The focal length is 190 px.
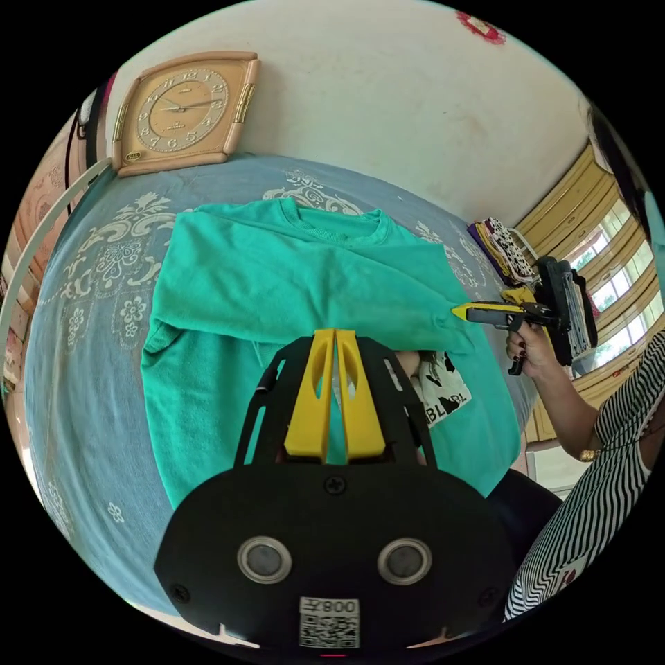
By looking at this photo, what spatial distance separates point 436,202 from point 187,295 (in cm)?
118.8

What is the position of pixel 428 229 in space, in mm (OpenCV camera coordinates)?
(324, -375, 565)

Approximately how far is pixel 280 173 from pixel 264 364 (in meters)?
0.52

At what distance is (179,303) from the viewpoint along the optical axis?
6.51 inches

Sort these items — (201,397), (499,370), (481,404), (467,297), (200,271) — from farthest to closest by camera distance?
(467,297) > (499,370) > (481,404) > (200,271) > (201,397)

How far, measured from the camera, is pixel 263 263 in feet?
0.77

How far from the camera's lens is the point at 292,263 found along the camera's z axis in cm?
24.6

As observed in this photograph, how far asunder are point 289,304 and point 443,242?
0.64 m

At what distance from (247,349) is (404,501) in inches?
7.71

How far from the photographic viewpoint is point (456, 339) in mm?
328

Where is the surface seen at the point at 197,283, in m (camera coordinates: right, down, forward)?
(-0.158, -0.063, 0.186)

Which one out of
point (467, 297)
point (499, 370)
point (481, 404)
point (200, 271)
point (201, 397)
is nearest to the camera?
point (201, 397)

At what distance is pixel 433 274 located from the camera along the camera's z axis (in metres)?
0.40

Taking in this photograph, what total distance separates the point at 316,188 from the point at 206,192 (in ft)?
0.90

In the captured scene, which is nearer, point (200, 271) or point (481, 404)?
point (200, 271)

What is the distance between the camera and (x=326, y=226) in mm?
347

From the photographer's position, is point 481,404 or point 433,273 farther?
point 433,273

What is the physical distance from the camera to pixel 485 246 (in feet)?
2.61

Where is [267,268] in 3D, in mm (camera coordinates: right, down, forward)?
(-87, -90, 232)

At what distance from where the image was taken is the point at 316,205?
0.38m

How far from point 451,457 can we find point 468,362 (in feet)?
0.61

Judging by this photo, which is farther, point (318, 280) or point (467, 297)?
point (467, 297)

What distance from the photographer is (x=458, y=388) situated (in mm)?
282
